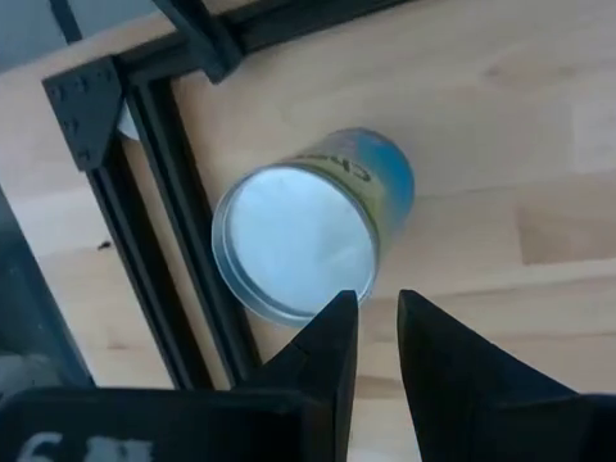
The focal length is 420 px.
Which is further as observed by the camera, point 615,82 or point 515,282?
point 515,282

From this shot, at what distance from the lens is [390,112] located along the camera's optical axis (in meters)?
0.220

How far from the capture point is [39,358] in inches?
60.91

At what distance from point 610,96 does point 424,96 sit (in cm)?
8.5

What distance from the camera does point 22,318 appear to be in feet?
4.918

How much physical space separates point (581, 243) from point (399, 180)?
10.3cm

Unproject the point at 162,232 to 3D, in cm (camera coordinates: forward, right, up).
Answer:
(29.9, -10.2, -0.1)

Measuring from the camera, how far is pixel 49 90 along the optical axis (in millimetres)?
271

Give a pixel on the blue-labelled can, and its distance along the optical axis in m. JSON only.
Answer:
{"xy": [302, 240], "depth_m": 0.154}

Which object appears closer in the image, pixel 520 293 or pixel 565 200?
pixel 565 200

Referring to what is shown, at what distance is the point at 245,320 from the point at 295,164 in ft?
0.619

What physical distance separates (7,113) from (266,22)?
9.06 inches

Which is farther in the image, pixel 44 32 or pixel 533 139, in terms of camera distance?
pixel 44 32

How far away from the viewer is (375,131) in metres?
0.227

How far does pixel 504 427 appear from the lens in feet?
0.161

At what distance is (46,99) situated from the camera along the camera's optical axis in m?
0.304

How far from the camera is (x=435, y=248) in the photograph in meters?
0.237

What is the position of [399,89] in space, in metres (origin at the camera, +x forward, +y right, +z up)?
(0.214, 0.048, 0.074)
